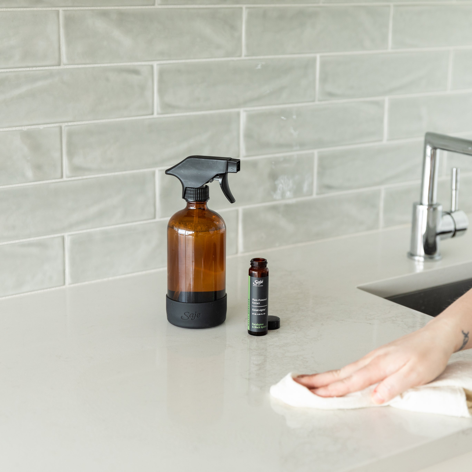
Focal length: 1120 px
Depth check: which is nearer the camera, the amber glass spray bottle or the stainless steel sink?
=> the amber glass spray bottle
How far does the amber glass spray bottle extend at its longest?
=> 0.2 metres
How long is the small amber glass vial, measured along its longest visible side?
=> 0.1 metres
